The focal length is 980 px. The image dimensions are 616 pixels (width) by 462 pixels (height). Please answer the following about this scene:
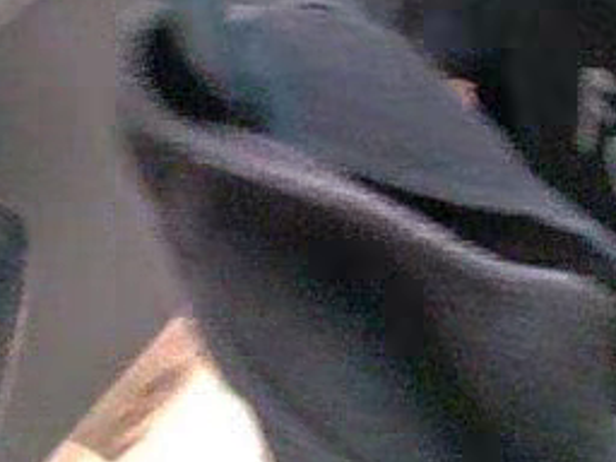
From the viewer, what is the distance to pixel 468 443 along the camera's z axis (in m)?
0.104

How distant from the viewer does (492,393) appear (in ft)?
0.328

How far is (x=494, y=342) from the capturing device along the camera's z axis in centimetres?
9.7

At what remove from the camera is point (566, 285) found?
0.315ft

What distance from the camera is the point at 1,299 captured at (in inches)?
3.36
